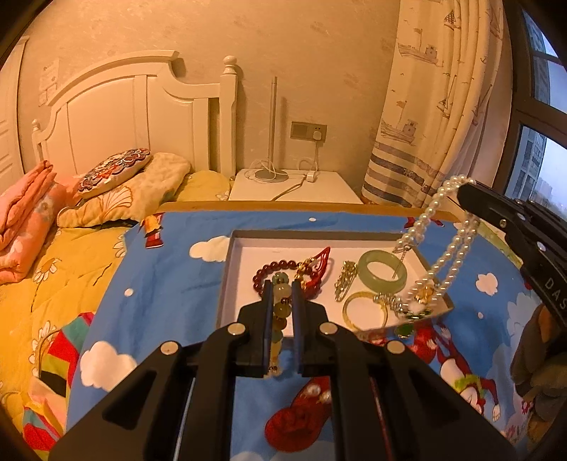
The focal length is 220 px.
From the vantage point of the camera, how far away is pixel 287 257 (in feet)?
1.038

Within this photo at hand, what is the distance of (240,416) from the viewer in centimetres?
14.0

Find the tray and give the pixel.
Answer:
(227, 280)

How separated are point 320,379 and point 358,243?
228 mm

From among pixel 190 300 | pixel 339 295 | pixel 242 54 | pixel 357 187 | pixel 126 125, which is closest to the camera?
pixel 190 300

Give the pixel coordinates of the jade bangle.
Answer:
[382,275]

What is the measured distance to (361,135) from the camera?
994 mm

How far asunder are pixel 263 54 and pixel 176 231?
89.6 cm

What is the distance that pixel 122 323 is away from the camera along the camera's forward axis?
18.8 centimetres

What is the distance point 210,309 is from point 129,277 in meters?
0.132

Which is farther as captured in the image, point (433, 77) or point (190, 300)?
point (433, 77)

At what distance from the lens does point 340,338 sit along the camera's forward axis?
71 mm

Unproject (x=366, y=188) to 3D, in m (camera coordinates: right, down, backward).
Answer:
(0.354, -0.190, -0.862)

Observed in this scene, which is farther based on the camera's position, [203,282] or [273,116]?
[273,116]

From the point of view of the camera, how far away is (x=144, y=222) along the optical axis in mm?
374

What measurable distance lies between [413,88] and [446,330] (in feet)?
2.667

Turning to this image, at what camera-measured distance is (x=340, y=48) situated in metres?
0.725

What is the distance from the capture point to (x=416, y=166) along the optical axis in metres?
0.715

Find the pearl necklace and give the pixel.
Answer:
(455,263)

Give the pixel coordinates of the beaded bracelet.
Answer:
[280,312]

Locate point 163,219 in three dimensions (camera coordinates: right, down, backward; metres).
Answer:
(-0.223, -0.026, -0.368)
